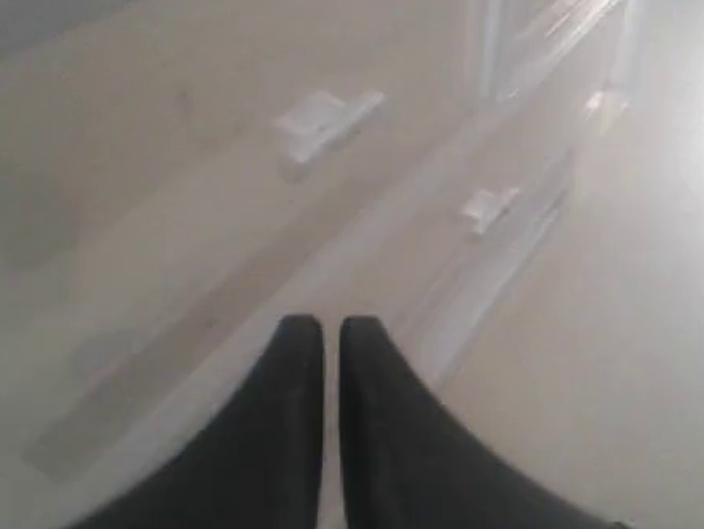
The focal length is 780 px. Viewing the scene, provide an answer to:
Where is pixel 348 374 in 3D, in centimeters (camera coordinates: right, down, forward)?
(0.0, 1.3, 9.8)

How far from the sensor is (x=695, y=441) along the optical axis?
0.335 m

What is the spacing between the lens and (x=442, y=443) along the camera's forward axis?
79mm

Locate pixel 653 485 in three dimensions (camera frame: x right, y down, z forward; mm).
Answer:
(117, 85, 320)

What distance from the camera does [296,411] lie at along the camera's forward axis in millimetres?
88

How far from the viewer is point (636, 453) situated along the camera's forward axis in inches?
13.19

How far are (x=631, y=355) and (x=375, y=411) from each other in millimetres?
316

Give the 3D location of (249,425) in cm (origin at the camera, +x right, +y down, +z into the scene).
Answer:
(-1.1, 1.7, 8.4)

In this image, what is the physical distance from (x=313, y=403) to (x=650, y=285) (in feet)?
1.149

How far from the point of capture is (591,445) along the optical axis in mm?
340

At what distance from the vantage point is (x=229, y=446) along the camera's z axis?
8.0cm

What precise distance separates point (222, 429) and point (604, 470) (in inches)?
11.04

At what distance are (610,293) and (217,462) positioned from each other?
1.178 ft

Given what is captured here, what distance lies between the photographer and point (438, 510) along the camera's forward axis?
6.5 cm

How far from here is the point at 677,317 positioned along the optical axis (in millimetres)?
390

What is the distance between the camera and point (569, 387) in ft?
1.190
